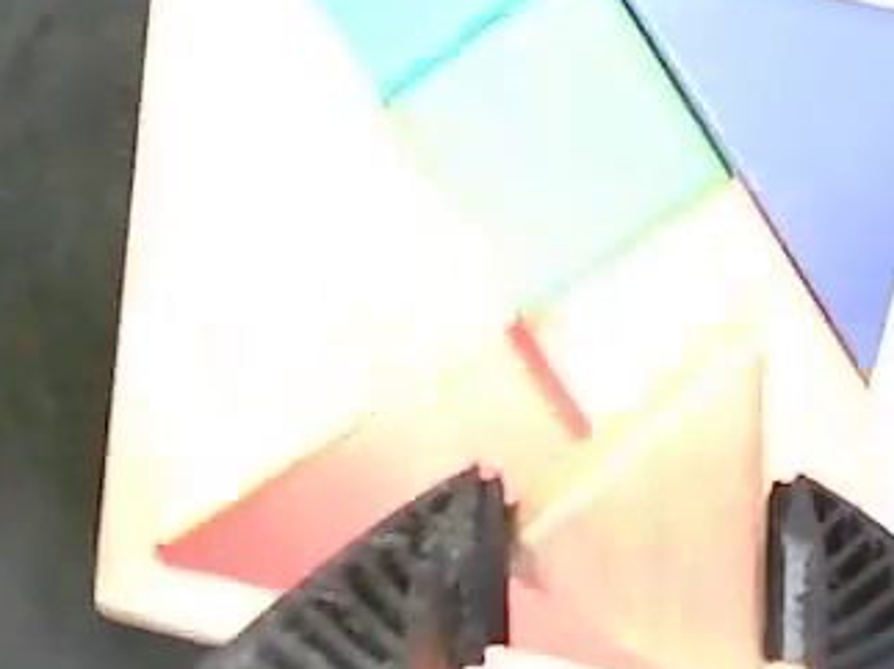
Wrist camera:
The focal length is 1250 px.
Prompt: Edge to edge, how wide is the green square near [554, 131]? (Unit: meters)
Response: 0.036

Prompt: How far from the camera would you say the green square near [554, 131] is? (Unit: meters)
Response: 0.178

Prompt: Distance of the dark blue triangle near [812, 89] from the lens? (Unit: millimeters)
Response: 169

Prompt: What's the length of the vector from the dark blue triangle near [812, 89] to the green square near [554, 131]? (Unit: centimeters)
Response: 3.6

